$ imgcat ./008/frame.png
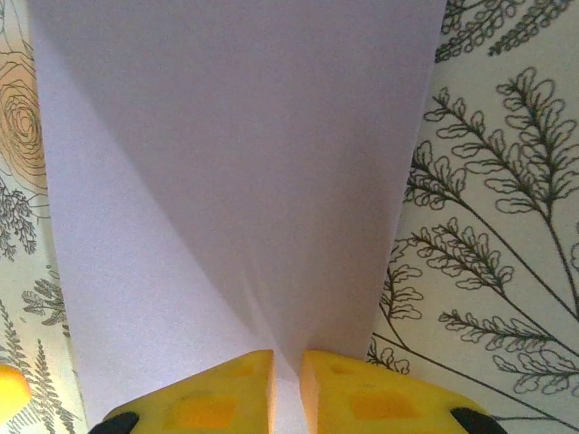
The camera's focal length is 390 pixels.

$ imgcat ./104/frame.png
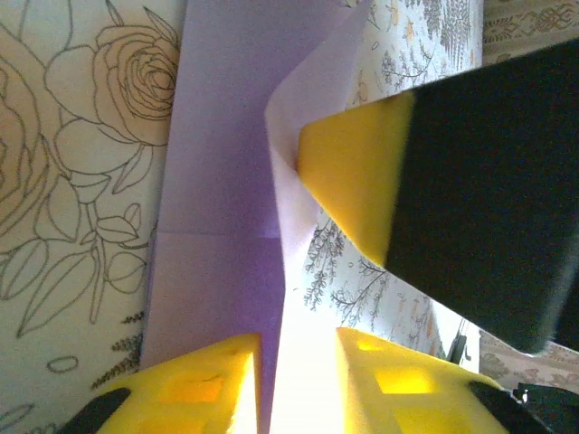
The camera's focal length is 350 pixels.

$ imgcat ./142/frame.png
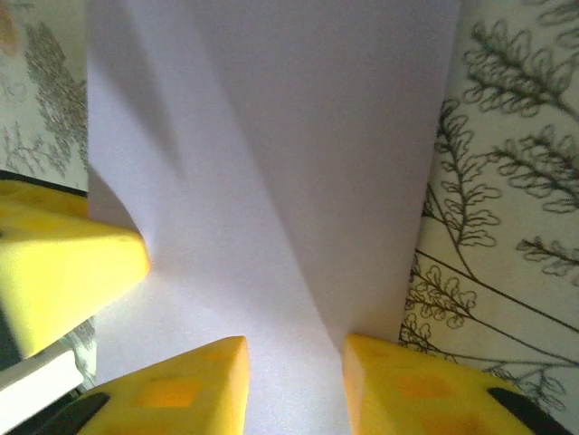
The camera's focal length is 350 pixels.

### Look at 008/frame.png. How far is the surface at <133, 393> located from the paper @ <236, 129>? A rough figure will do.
Just about 102 mm.

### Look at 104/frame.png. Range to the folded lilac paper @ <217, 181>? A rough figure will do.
Roughly 97 mm from the viewpoint.

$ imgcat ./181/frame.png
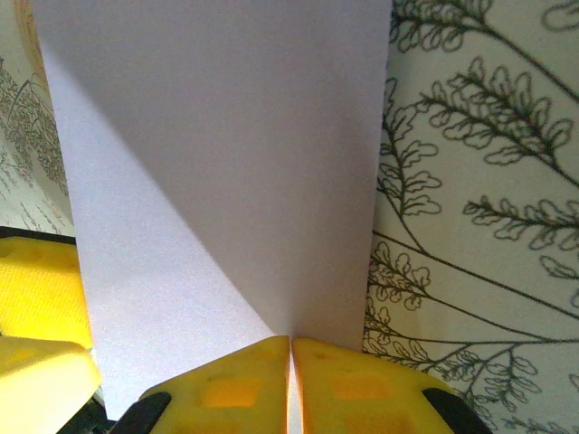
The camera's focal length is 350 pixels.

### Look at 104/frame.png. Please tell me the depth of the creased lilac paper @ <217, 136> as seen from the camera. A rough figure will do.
Roughly 96 mm from the viewpoint.

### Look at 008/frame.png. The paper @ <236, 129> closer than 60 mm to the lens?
no

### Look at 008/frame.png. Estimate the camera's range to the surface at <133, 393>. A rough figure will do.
It's about 131 mm away.

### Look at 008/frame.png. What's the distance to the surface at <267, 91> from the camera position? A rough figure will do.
Looks like 74 mm.

